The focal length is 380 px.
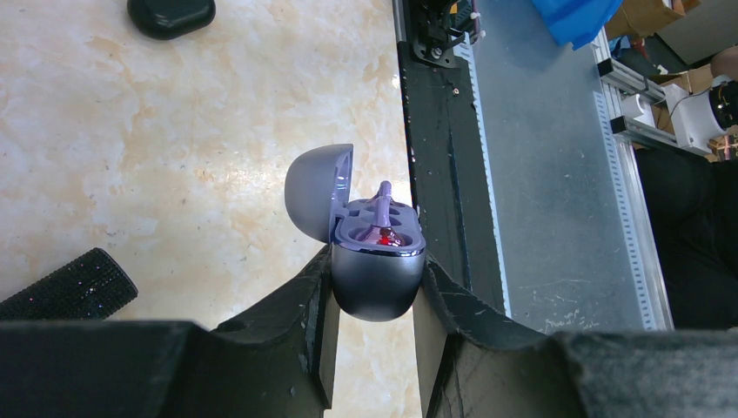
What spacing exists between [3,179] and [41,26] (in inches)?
4.33

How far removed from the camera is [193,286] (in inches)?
10.65

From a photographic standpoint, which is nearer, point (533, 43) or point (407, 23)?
point (407, 23)

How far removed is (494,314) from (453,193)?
1.205ft

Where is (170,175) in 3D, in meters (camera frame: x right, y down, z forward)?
(-0.152, -0.025, 0.278)

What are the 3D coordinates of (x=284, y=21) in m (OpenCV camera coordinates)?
(-0.089, -0.183, 0.365)

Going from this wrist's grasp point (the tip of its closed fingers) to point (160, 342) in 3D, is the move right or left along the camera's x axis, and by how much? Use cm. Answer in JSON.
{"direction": "left", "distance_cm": 1.9}

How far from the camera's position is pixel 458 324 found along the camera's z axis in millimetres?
75

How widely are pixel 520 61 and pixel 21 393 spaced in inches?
26.25

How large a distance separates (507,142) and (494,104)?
0.06m

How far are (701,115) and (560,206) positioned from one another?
57.5cm

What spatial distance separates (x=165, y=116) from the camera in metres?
0.28

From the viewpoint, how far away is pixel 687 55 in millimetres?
3647

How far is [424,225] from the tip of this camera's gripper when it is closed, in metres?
0.26

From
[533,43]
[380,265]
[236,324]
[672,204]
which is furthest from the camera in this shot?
[672,204]

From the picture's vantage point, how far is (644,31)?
279.2 cm

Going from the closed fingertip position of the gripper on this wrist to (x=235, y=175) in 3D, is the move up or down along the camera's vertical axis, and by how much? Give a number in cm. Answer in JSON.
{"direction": "up", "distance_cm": 4.7}

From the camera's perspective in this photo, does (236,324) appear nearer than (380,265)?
Yes

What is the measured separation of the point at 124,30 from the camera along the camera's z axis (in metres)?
0.28

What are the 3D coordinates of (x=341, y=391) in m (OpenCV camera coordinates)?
(-0.028, 0.153, 0.315)

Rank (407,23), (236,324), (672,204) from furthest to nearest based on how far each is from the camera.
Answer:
(672,204) → (407,23) → (236,324)

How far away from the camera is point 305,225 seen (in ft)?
0.34

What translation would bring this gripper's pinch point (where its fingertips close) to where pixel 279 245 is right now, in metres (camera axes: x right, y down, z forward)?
(-0.079, 0.011, 0.164)

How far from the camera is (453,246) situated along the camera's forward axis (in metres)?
0.42

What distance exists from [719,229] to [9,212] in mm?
1182

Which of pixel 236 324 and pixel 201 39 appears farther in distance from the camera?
pixel 201 39

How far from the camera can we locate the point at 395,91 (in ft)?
1.41
